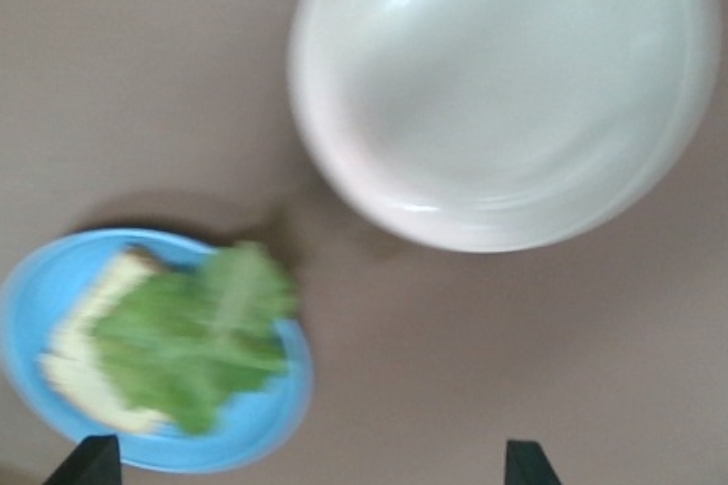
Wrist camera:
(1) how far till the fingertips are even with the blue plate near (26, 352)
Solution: That'd be 0.265 meters.
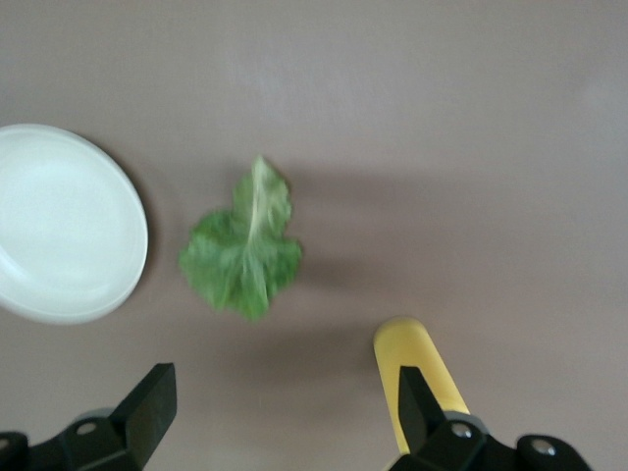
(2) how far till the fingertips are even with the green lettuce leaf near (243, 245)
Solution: That'd be 0.241 meters.
